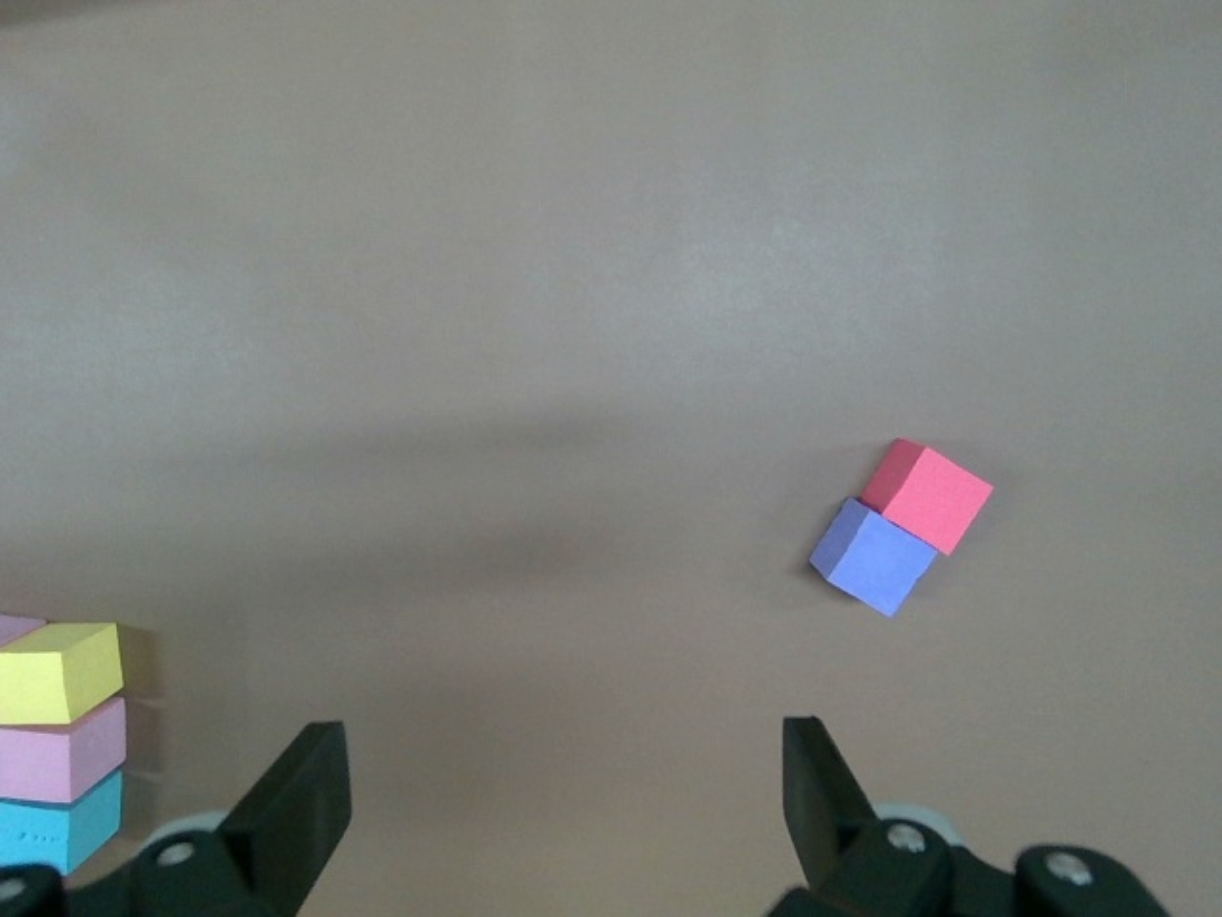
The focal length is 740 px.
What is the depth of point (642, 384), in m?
0.588
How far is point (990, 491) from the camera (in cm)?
53.4
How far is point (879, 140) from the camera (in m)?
0.553
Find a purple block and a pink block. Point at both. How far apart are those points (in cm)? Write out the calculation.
Purple block: pixel (867, 554), depth ~ 53.9 cm
Pink block: pixel (919, 488), depth ~ 53.4 cm
Gap in the image plane ~ 6.1 cm
Depth gap = 53.9 - 53.4 = 0.5 cm
Total distance = sqrt(gap in the image plane**2 + depth gap**2) = sqrt(6.1**2 + 0.5**2) = 6.1 cm
